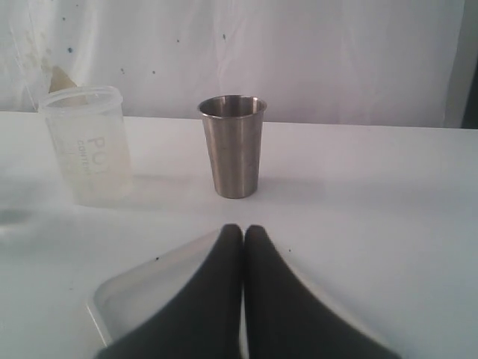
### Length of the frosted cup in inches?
6.4 inches

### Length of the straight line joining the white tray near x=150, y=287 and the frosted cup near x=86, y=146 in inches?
7.9 inches

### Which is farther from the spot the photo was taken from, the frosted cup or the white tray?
the frosted cup

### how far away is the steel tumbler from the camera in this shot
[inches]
17.9 inches

